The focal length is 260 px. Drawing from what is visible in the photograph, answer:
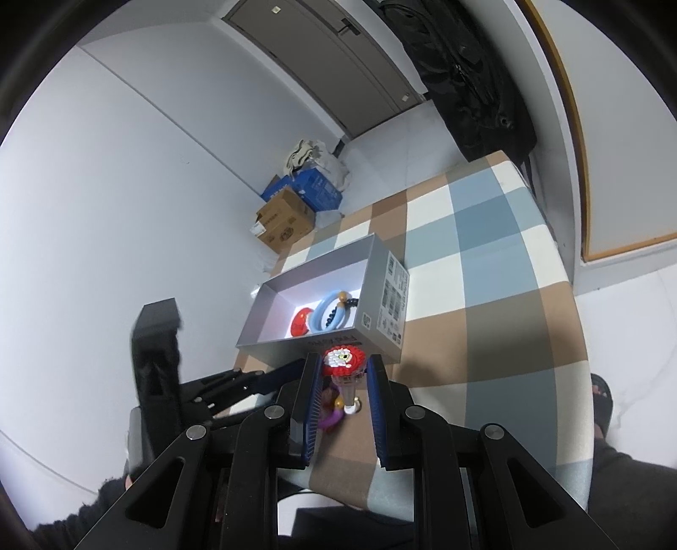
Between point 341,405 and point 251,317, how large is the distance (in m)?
0.164

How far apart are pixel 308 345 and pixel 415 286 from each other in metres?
0.114

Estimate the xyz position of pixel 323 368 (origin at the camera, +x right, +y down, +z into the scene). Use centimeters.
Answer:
(-1.0, 3.4, 11.7)

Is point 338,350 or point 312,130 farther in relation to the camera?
point 312,130

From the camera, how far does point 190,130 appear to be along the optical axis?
1.054 m

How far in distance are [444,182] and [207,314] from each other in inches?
42.09

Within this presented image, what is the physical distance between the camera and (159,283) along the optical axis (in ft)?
2.905

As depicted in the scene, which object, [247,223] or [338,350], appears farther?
[247,223]

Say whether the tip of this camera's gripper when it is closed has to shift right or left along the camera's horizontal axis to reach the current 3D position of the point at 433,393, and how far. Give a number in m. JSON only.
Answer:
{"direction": "right", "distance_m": 0.062}

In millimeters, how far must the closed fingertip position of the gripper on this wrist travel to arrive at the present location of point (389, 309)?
92

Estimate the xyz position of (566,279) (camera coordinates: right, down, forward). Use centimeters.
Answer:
(16.3, -1.2, 14.1)

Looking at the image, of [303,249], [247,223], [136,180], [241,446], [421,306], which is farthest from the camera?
[247,223]

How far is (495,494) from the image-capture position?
0.041 metres

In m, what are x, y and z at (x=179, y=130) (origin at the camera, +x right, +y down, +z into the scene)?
(-0.907, -0.901, 0.998)

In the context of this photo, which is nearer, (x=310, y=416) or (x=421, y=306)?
(x=310, y=416)

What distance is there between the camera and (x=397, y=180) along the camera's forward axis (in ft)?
4.157

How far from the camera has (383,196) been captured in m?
1.268

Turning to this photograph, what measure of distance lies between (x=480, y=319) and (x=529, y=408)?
7.9cm

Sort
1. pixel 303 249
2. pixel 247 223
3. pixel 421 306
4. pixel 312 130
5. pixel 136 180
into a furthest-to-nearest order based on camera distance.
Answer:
1. pixel 312 130
2. pixel 247 223
3. pixel 136 180
4. pixel 303 249
5. pixel 421 306

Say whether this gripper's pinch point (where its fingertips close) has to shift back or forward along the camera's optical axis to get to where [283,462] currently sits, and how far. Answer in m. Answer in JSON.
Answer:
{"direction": "back", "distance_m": 0.065}

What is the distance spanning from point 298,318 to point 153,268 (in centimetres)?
92.5

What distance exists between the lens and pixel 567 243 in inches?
15.52

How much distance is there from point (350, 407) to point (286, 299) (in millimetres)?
237

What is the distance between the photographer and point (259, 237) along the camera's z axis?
125.6 cm

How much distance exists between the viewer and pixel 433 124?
1.416 meters

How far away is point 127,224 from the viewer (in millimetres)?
784

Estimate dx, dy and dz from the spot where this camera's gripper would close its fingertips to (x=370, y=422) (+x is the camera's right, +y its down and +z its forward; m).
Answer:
(0.019, 0.065, 0.061)
